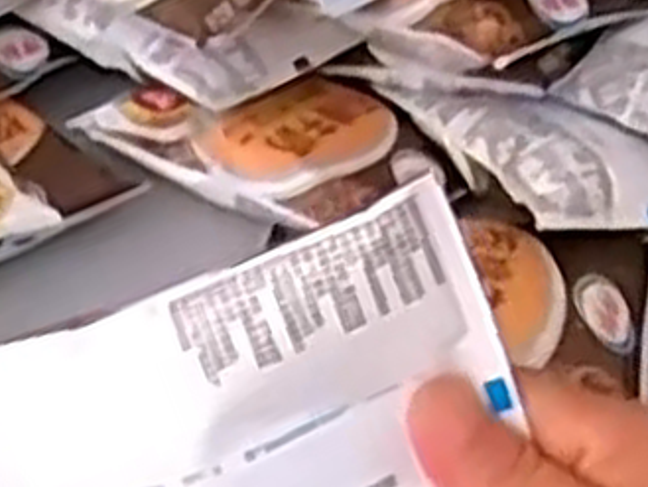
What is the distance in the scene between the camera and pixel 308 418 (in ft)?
1.071

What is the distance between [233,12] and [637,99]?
145mm

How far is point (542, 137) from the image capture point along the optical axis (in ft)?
1.707

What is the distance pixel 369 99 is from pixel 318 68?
2.4 cm

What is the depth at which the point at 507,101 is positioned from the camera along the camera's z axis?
545 millimetres

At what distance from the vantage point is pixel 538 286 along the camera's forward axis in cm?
48.9

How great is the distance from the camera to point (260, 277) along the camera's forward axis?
317mm

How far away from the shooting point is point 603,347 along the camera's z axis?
47.5cm

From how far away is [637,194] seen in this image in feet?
1.677

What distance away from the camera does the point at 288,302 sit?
0.317 metres

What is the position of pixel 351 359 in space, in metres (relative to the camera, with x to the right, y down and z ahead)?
(0.006, 0.025, 0.324)

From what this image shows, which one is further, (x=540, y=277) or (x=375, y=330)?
(x=540, y=277)

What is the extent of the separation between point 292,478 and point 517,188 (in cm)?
20.6

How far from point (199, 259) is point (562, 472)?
20.9 cm

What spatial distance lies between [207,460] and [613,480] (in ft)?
0.285

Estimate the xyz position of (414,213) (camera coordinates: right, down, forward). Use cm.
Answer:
(1.9, -0.6, 31.9)

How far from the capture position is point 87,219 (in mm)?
506

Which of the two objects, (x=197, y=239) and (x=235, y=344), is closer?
(x=235, y=344)

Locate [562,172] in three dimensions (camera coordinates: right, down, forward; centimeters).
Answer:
(7.9, -2.4, 50.6)

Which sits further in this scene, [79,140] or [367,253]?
[79,140]
